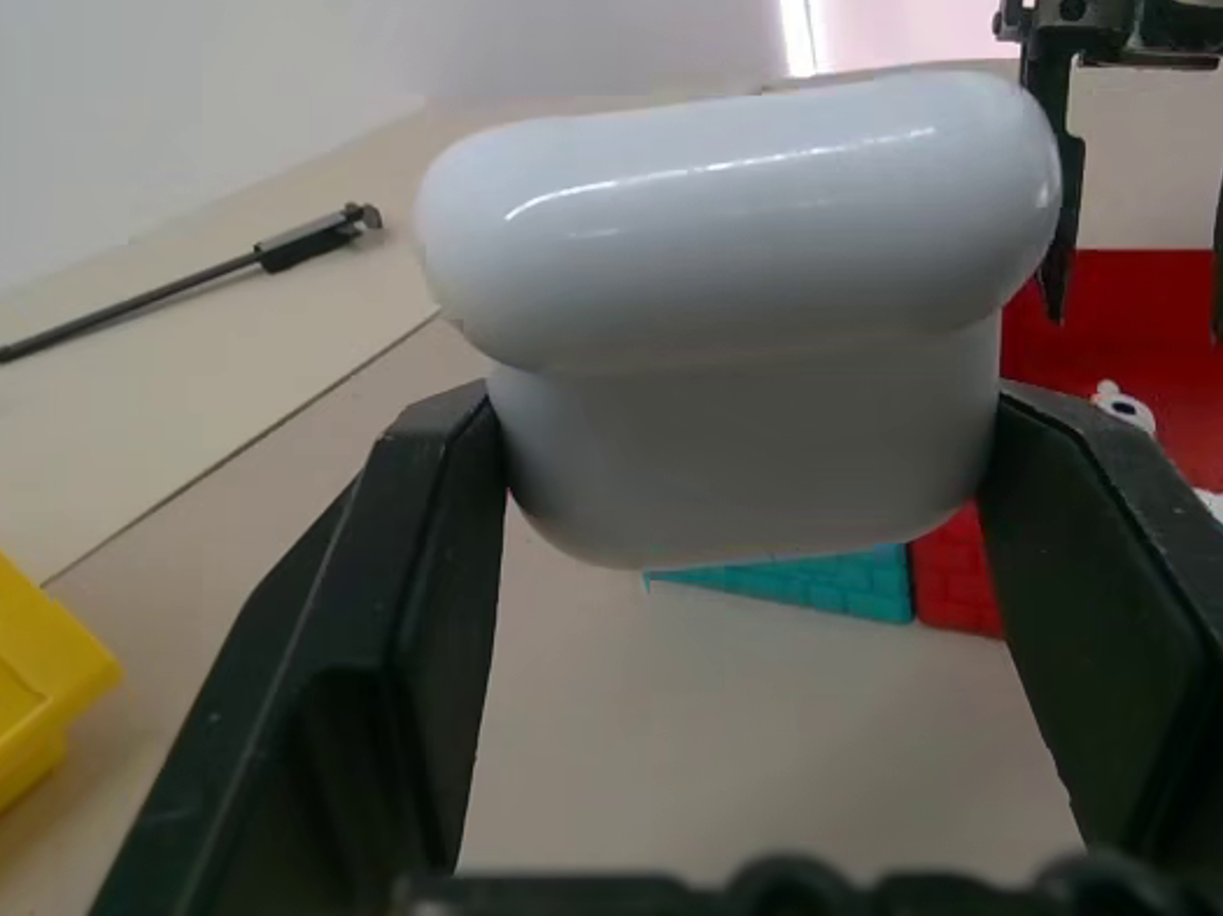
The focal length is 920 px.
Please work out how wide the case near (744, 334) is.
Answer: It measures about 4 cm.
